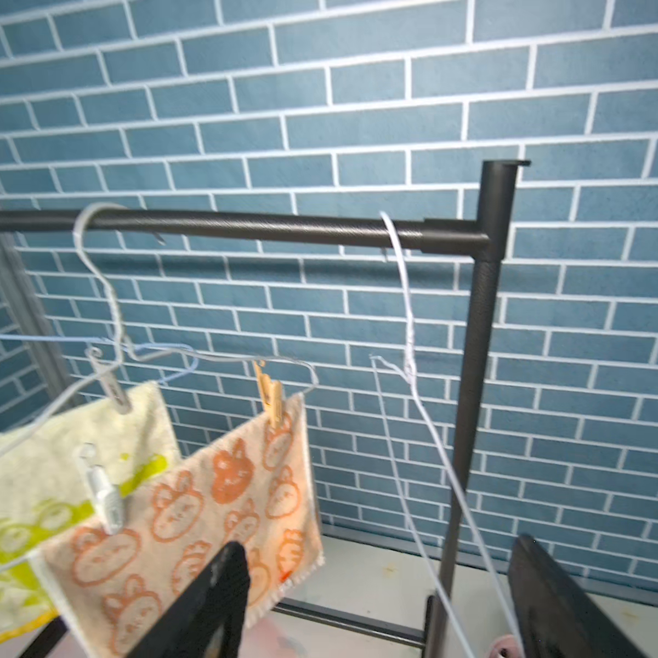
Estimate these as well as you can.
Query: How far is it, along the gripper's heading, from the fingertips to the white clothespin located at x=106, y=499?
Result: Roughly 135 mm.
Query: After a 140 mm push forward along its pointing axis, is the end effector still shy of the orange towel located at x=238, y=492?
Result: Yes.
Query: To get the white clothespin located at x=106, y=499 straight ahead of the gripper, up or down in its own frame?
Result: Down.
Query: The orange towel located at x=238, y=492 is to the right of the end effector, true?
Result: No.
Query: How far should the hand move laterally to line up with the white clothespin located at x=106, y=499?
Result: Left: 201 mm.
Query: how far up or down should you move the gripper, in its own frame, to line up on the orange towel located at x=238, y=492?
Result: Down: 221 mm.
